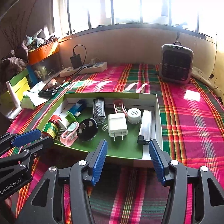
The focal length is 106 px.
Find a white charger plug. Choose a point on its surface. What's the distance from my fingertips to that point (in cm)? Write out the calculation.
Where the fingertips would meet: at (127, 144), depth ≈ 12.9 cm
White charger plug: at (117, 125), depth ≈ 18.3 cm
Ahead = object depth − fingertip depth = 18.3 − 12.9 = 5.4 cm
Right of the fingertips ≈ -1.7 cm
Down from the fingertips ≈ -1.9 cm
Total distance = √(ahead² + right² + down²) = √(5.4² + (-1.7)² + (-1.9)²) = 6.0 cm
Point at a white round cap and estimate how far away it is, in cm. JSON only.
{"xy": [134, 115], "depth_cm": 20.1}
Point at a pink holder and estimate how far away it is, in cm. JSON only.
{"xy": [70, 135], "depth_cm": 16.9}
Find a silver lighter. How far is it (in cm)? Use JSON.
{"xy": [146, 126], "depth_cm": 19.0}
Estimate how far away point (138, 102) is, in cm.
23.8
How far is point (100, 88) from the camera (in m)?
0.322
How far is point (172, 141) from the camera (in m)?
0.176
